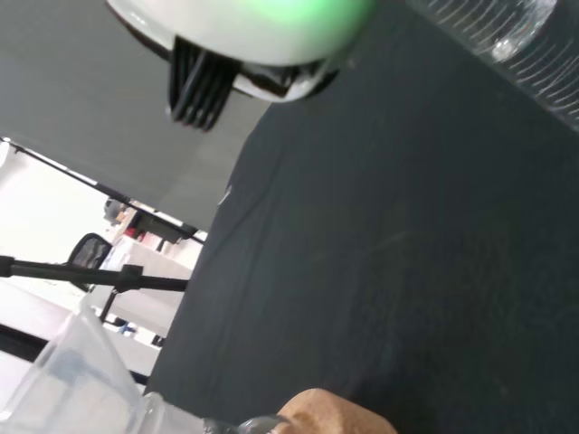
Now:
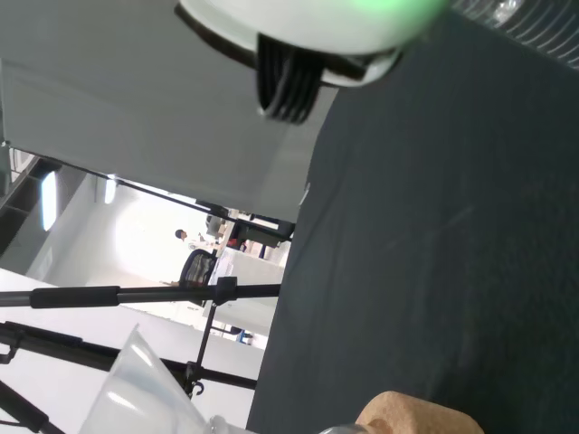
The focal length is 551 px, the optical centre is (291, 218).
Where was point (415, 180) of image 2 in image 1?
[351, 199]
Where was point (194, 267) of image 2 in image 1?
[85, 251]
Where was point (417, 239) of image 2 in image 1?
[347, 253]
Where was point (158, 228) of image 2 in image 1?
[50, 202]
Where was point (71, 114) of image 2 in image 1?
out of view
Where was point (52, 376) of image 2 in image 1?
out of view
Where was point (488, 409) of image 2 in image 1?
[405, 413]
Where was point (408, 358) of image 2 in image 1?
[327, 362]
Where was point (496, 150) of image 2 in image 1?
[435, 184]
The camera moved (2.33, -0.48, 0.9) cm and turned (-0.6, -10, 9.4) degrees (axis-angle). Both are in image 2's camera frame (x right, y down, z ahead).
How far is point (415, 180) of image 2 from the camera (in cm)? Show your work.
Match in image 1: (351, 199)
Lens distortion: small
Corrected for the turn = (351, 199) rotated by (0.6, 10, -9.4) degrees = (446, 175)
Disparity in x = 446 − 415 = 31 px
Pixels from centre = 446 − 291 = 155 px
Depth = (focal length × move right − pixels from centre × move ahead) ÷ disparity = (551 × 2.33 − 155 × 0.9) ÷ 31 = (1283.83 − 139.5) ÷ 31 = 1144.33 ÷ 31 = 36.9 cm
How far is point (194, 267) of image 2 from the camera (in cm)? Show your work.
Match in image 1: (85, 251)
Lens distortion: small
Corrected for the turn = (85, 251) rotated by (0.6, 10, -9.4) degrees = (196, 268)
Disparity in x = 196 − 194 = 2 px, too small to triangulate
Estimated depth ≈ 376.1 cm
